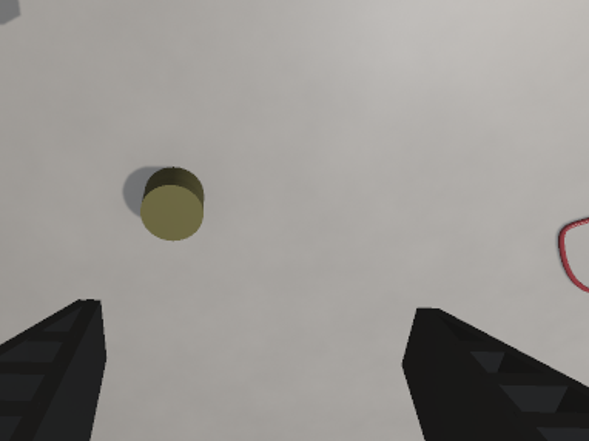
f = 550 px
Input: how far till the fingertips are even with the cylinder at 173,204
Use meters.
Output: 0.270m
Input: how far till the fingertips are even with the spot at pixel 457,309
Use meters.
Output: 0.311m
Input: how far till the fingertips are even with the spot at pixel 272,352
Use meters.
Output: 0.313m
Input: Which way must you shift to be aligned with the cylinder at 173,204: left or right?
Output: left
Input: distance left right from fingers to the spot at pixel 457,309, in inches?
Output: right: 8.1in
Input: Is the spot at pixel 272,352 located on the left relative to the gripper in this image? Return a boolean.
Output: false
